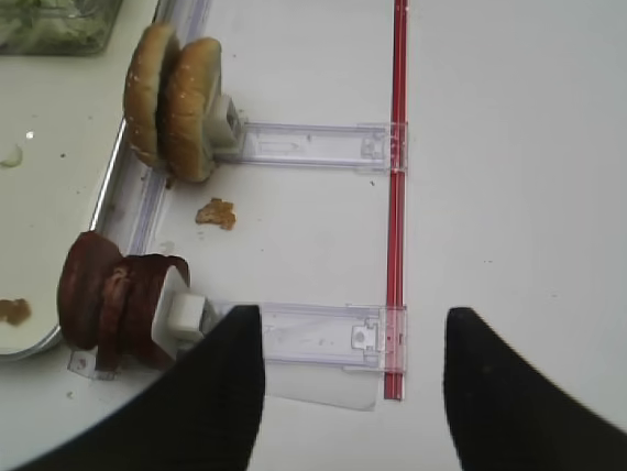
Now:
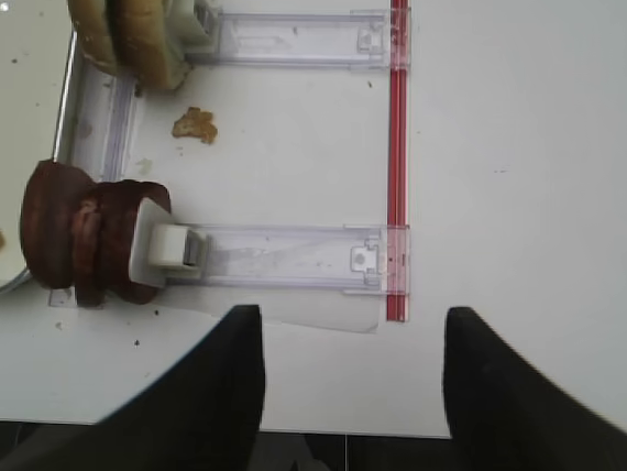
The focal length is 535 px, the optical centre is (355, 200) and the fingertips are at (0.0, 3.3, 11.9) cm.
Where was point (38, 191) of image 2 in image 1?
[77, 257]
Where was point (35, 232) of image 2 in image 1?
[72, 293]
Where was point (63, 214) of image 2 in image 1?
[95, 279]
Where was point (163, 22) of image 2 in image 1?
[201, 123]
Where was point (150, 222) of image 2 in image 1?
[172, 290]
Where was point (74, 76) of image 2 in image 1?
[116, 164]
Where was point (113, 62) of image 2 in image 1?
[155, 153]
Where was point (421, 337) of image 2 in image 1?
[417, 416]
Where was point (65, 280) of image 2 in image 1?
[89, 340]
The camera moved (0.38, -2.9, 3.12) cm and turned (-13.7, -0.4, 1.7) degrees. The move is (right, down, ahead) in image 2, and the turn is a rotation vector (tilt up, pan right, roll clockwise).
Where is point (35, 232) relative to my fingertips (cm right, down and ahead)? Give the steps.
In image 1: (72, 293)
Lens distortion: small
Without the rotation = (72, 293) rotated by (13.7, 0.4, -1.7) degrees = (82, 172)
Shift in y = 172 - 232 = -60 px
Pixels from centre = 172 - 200 = -28 px
Depth = (focal length * move down - pixels from centre * move ahead) / shift = (535 * (-2.9) - (-28) * 3.12) / (-60) = (-1551.5 - (-87.36)) / (-60) = -1464.14 / (-60) = 24.4 cm
Right of the camera ~ -14.4 cm
Down from the camera ~ 1.5 cm
Offset = (right, down, depth) - fingertips = (-14.4, 1.5, 24.4) - (0.0, 3.3, 11.9) = (-14.4, -1.8, 12.5) cm
Is that point where the fingertips would close? no
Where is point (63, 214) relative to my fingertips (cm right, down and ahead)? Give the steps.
In image 1: (95, 279)
Lens distortion: small
Without the rotation = (95, 279) rotated by (13.7, 0.4, -1.7) degrees = (102, 158)
Shift in y = 158 - 214 = -56 px
Pixels from centre = 158 - 200 = -42 px
Depth = (focal length * move down - pixels from centre * move ahead) / shift = (535 * (-2.9) - (-42) * 3.12) / (-56) = (-1551.5 - (-131.04)) / (-56) = -1420.46 / (-56) = 25.4 cm
Right of the camera ~ -13.7 cm
Down from the camera ~ 0.6 cm
Offset = (right, down, depth) - fingertips = (-13.7, 0.6, 25.4) - (0.0, 3.3, 11.9) = (-13.7, -2.7, 13.5) cm
Is that point where the fingertips would close? no
